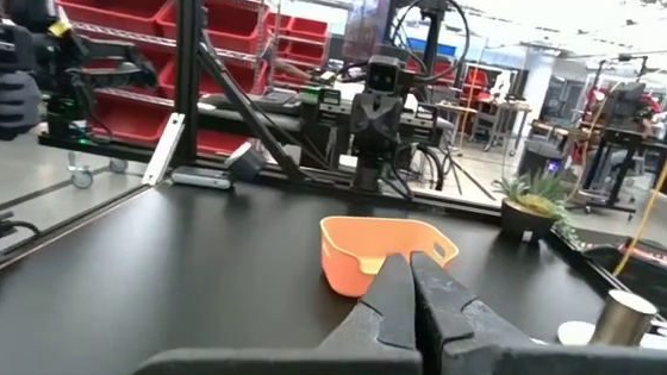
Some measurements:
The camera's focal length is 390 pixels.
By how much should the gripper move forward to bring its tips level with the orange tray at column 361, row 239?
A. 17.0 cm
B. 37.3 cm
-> B
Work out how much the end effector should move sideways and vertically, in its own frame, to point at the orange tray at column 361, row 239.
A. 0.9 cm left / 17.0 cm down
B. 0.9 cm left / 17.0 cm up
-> A
